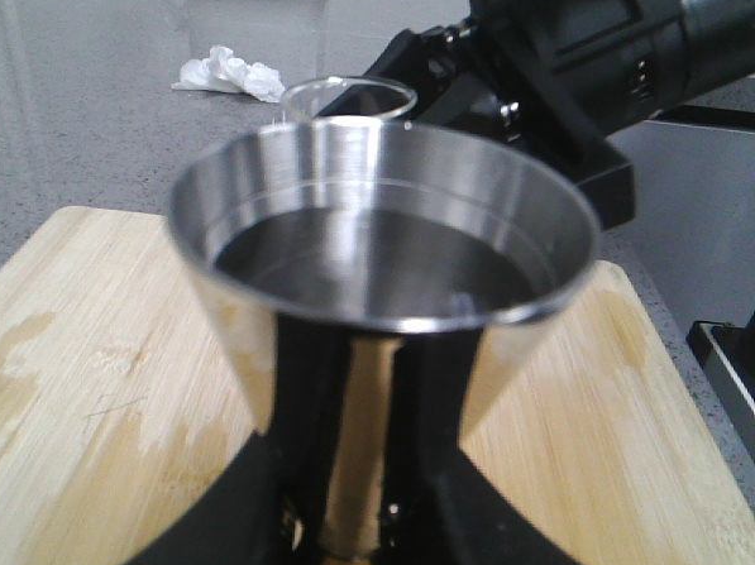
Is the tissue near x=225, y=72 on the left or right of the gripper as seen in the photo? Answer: left
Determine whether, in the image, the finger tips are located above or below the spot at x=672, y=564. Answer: above
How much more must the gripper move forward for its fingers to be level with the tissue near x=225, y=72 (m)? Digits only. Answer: 0.415
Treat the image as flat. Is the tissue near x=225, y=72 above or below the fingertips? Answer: above
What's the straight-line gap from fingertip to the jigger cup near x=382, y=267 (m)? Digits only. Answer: 0.042
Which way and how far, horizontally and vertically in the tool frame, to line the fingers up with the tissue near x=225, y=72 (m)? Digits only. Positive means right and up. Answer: [-0.092, 0.043]
